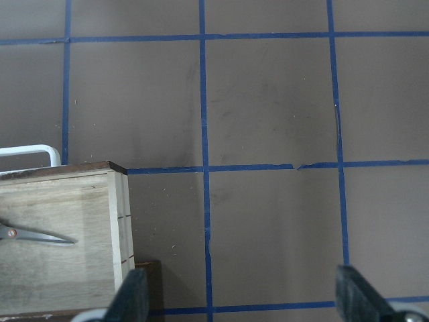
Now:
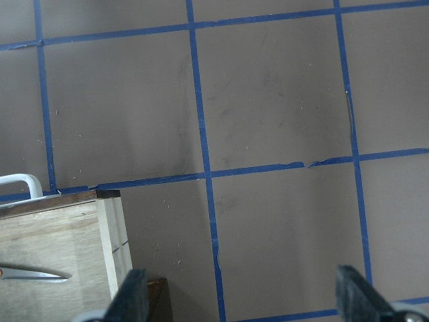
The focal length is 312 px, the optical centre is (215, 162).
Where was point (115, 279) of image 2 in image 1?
[118, 241]
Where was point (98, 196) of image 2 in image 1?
[110, 166]
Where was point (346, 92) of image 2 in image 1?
[335, 105]
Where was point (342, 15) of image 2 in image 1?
[336, 38]
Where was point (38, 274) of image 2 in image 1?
[48, 236]
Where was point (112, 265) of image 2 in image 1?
[116, 232]
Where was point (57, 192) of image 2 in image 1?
hidden
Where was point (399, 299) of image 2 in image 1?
hidden
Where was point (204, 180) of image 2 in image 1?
[202, 173]
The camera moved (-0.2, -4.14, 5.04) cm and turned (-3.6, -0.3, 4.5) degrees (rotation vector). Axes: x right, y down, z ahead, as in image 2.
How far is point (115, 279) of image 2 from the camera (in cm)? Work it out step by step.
Same point in image 1: (118, 241)
Lens distortion: small
Without the rotation = (118, 241) rotated by (3.6, 0.3, -4.5) degrees = (127, 227)
Shift in y = 227 - 279 = -52 px
Pixels from centre = 227 - 162 = 65 px
Depth = (focal length * move down - pixels from centre * move ahead) / shift = (312 * (-4.14) - 65 * 5.04) / (-52) = (-1291.68 - 327.6) / (-52) = -1619.28 / (-52) = 31.1 cm
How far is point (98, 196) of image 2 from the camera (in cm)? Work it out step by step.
Same point in image 1: (110, 166)
Lens distortion: small
Without the rotation = (110, 166) rotated by (3.6, 0.3, -4.5) degrees = (112, 155)
Shift in y = 155 - 196 = -41 px
Pixels from centre = 155 - 162 = -7 px
Depth = (focal length * move down - pixels from centre * move ahead) / shift = (312 * (-4.14) - (-7) * 5.04) / (-41) = (-1291.68 - (-35.28)) / (-41) = -1256.4 / (-41) = 30.6 cm
